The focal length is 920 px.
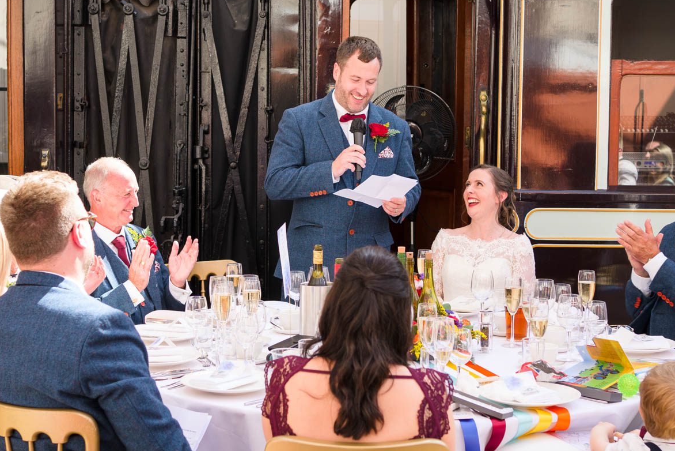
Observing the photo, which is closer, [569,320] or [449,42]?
[569,320]

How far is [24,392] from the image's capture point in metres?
2.28

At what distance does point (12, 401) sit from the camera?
2.31 meters

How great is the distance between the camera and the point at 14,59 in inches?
229

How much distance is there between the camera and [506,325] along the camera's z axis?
138 inches

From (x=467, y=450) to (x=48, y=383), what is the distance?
3.69 ft

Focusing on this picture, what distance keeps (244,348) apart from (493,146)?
3196 millimetres

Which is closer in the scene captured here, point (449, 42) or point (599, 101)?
point (599, 101)

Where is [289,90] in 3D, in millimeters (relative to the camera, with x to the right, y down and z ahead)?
(-308, -879, 6058)

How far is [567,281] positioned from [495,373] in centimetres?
292

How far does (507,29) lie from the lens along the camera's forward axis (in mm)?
5696

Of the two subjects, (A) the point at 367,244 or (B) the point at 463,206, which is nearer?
(A) the point at 367,244

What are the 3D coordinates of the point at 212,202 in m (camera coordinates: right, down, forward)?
(-0.83, -0.15, 6.16)

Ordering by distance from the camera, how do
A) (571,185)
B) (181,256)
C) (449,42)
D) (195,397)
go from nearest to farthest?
(195,397) < (181,256) < (571,185) < (449,42)

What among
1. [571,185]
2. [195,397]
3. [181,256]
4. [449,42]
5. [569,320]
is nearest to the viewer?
[195,397]

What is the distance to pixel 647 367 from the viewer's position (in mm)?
3088

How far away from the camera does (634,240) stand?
389 centimetres

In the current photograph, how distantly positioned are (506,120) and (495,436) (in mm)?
3423

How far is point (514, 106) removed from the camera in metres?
5.68

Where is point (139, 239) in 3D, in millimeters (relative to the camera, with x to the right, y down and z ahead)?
(-928, 64, 4370)

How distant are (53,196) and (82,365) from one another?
455 millimetres

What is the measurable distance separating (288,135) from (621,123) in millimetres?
2168

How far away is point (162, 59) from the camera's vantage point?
6.16 m
